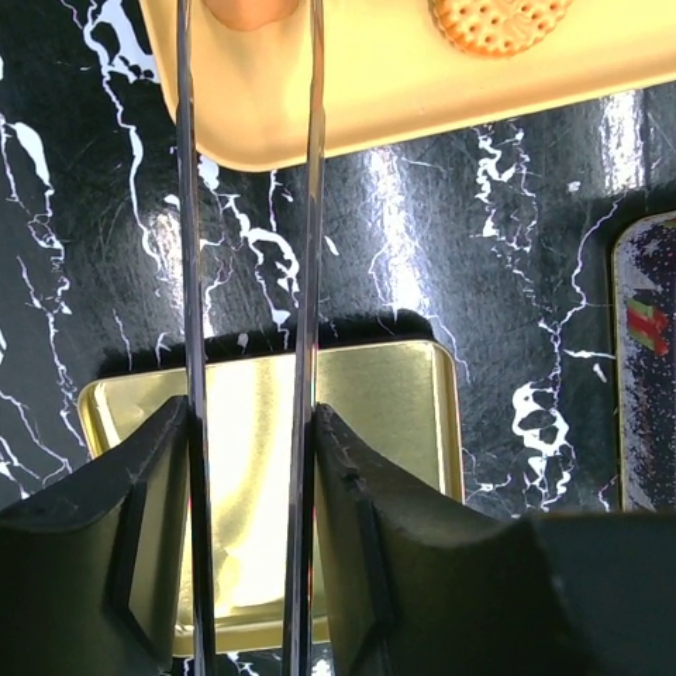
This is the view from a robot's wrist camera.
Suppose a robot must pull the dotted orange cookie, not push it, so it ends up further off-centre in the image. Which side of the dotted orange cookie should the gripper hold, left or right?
right

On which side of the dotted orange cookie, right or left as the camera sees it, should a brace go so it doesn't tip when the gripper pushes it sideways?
right

